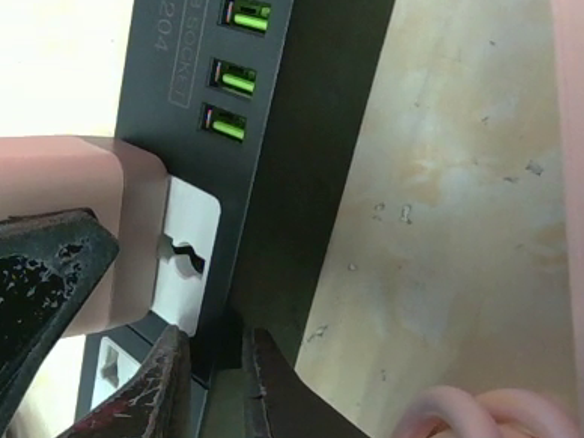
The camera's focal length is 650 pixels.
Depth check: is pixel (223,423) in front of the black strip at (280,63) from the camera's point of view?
no
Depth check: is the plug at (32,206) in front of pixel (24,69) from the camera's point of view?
yes
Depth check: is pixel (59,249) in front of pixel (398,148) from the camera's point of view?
yes
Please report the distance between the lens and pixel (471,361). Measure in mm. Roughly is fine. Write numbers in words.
one hundred thirty-five millimetres
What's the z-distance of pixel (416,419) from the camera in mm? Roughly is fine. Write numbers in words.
one hundred thirty-two millimetres
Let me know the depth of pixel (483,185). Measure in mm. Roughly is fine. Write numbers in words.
one hundred thirty millimetres
